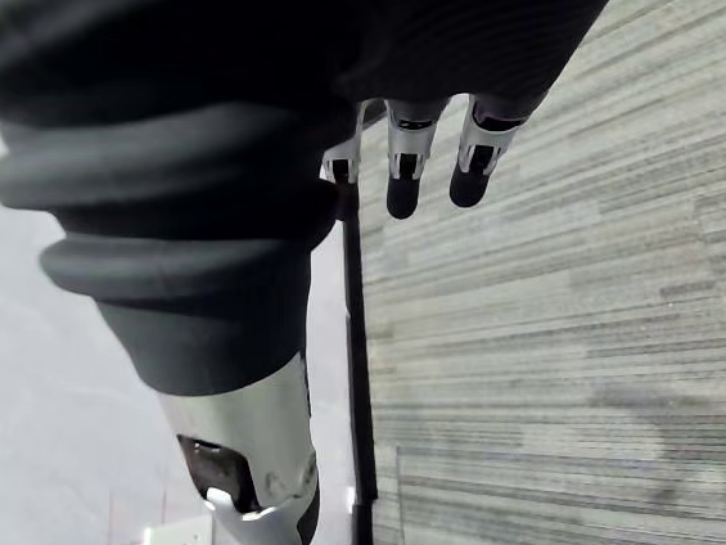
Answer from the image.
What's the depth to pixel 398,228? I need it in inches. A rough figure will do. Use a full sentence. The distance between the lens and pixel 398,228 is 35 in.
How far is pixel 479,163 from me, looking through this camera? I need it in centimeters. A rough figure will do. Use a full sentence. Measured from the camera, pixel 479,163 is 15 cm away.
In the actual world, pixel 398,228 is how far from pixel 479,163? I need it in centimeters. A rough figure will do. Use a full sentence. Measured in 3D, the distance from pixel 398,228 to pixel 479,163 is 75 cm.
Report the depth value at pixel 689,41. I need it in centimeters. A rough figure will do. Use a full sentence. Pixel 689,41 is at a depth of 60 cm.
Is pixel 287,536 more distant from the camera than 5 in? no
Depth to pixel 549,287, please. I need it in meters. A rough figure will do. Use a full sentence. Pixel 549,287 is at a depth of 0.65 m.
